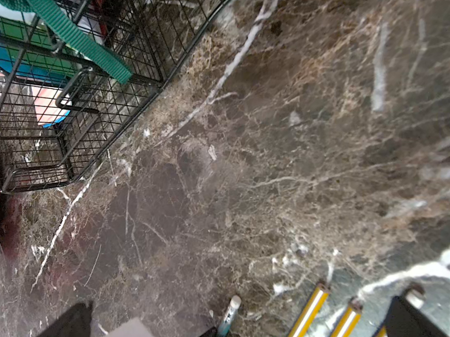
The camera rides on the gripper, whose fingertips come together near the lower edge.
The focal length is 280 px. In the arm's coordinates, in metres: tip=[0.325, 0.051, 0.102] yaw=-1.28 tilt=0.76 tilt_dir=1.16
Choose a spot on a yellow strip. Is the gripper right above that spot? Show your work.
Yellow strip: pixel (320, 293)
Going straight down, the gripper lands at: (319, 252)
Gap right in the picture ≈ 0.002 m
Gap up in the picture ≈ -0.022 m
Picture right, in the arm's axes = (cos(yaw), sin(yaw)) = (cos(-1.28), sin(-1.28)) = (0.287, -0.958)
Picture up, in the arm's axes = (-sin(yaw), cos(yaw)) = (0.958, 0.287)
Move = gap right * picture right + gap up * picture up = 0.002 * (0.287, -0.958) + (-0.022) * (0.958, 0.287) = (-0.021, -0.008) m
Target = tip + move = (0.325, 0.051) + (-0.021, -0.008) = (0.304, 0.043) m
Length of the move = sqrt((-0.021)^2 + (-0.008)^2) = 0.022 m
Lined up (within 0.02 m)? 0.022 >= 0.02, so no
